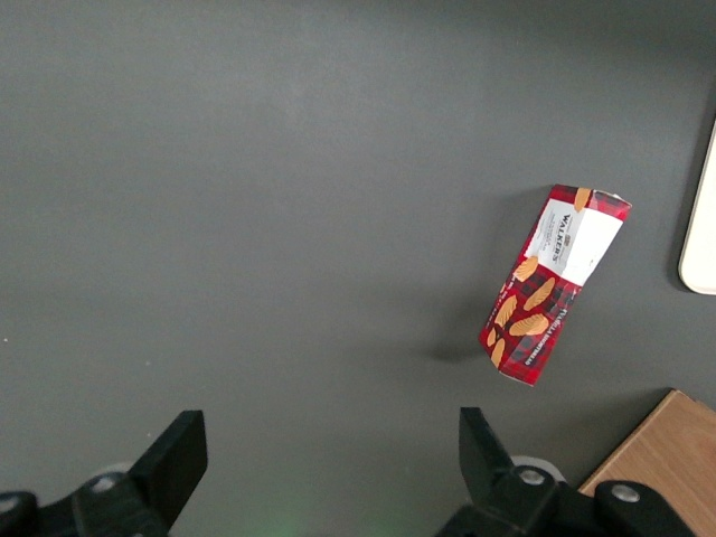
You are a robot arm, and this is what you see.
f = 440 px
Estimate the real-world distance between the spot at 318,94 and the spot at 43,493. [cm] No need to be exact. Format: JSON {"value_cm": 72}
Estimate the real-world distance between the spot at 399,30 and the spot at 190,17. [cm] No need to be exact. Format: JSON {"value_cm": 24}
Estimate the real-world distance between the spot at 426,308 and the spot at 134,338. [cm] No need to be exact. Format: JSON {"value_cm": 40}
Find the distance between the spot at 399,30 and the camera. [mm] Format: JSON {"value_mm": 487}
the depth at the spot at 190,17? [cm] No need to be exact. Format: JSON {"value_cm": 50}
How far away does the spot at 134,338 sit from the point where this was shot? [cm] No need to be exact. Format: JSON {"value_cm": 59}
